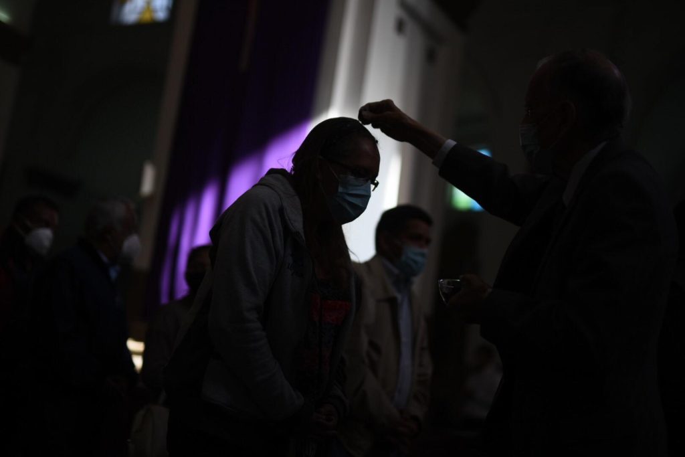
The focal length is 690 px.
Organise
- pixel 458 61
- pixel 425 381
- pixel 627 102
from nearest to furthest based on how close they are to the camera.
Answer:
pixel 627 102, pixel 425 381, pixel 458 61

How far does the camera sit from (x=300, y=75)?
19.4 ft

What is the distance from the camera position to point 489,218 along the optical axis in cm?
1402

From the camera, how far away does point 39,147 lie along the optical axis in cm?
1488

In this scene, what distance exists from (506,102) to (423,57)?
744cm

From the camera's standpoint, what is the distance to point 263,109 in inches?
236

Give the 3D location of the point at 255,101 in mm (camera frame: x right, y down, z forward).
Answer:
(-755, -1099, 5984)

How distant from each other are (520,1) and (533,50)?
1.07 meters

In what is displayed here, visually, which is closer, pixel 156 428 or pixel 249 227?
pixel 249 227

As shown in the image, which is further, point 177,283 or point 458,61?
point 458,61

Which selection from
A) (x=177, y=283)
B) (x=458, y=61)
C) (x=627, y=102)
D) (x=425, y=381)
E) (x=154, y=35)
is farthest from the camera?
(x=154, y=35)

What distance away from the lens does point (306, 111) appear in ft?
19.3

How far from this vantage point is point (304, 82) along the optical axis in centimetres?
591

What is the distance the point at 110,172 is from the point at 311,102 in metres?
12.0

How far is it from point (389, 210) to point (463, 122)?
16.4 m

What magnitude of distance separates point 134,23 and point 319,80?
40.0 ft

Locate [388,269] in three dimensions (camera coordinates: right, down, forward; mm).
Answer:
(251, 227, 3793)

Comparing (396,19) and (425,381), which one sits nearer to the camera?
(425,381)

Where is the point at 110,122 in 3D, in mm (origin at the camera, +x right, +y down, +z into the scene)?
(-5644, -2583, 16797)

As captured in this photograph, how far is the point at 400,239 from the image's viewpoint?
3.85 m

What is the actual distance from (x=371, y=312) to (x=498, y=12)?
11.5 metres

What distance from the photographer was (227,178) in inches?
235

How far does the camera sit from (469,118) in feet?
64.2
